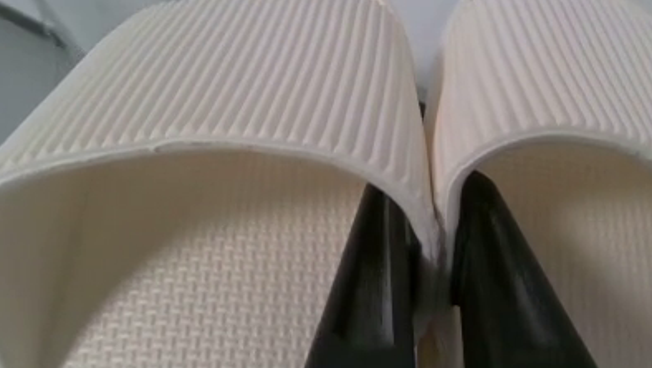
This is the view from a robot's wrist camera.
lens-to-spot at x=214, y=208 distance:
0.22 meters
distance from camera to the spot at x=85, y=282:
0.20 meters
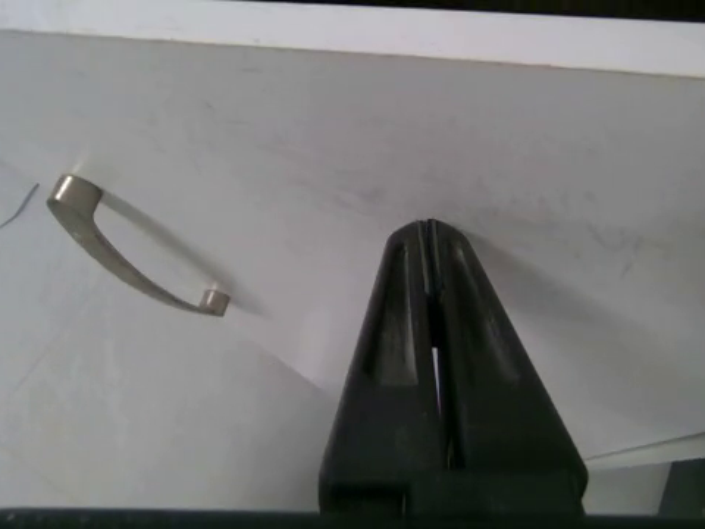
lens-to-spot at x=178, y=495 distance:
0.85 meters
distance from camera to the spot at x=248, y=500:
0.81 meters
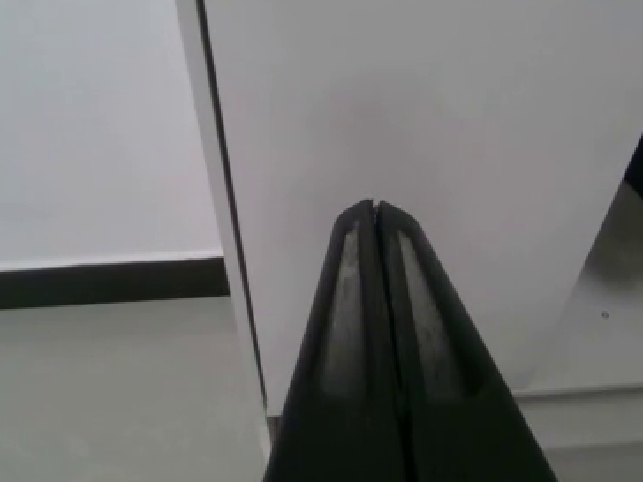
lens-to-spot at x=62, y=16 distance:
0.52 meters
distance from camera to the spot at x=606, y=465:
0.61 meters
